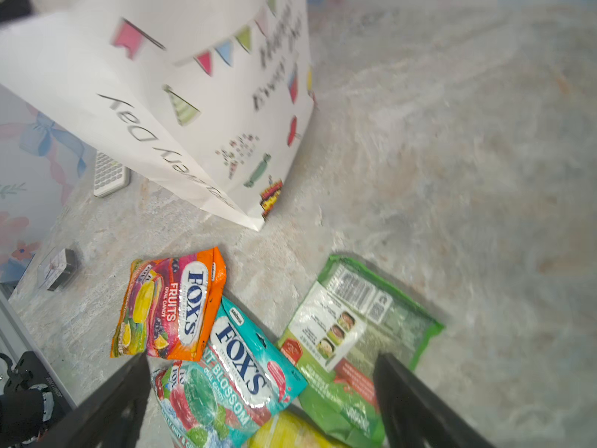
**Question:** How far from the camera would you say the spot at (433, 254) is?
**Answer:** ~28.6 centimetres

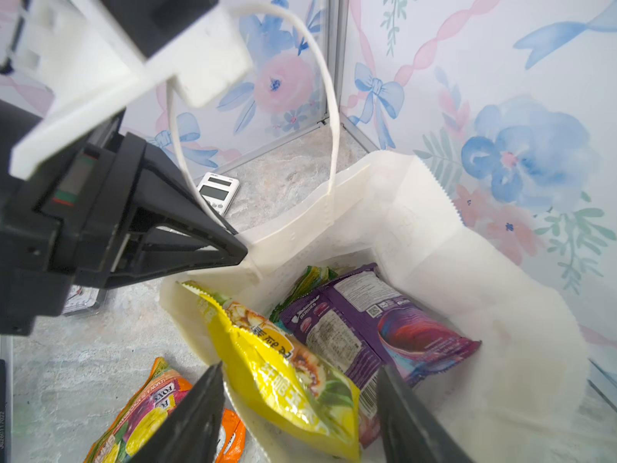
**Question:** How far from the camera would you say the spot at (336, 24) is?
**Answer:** ~50.8 centimetres

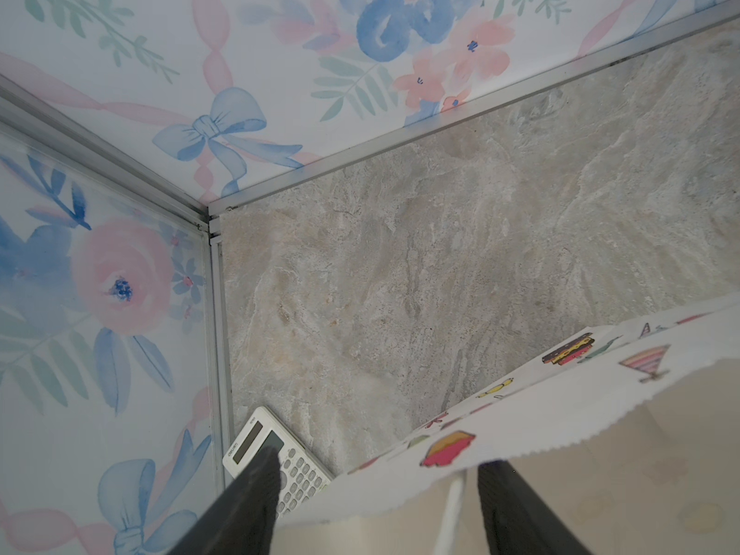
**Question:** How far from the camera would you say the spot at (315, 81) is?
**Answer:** ~36.7 centimetres

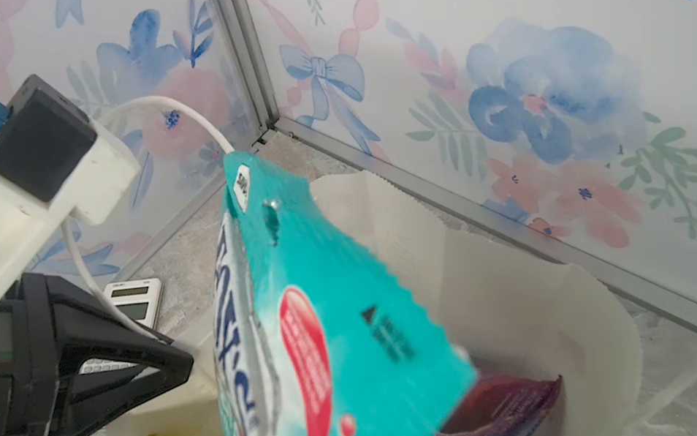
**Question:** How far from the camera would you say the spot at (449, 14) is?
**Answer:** ~47.7 centimetres

